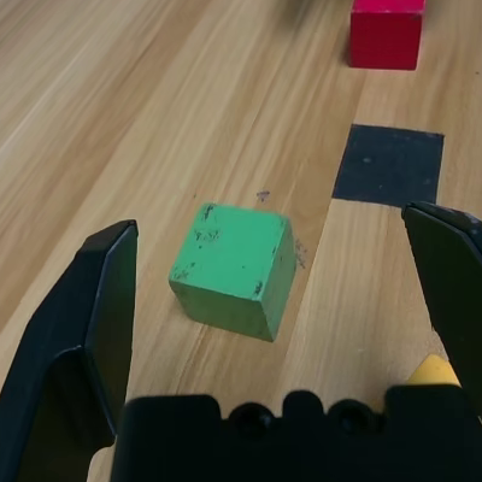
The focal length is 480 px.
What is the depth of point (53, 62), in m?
0.379
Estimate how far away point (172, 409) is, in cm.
6.3
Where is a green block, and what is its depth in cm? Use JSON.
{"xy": [234, 266], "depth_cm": 19.0}
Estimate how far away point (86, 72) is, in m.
0.363
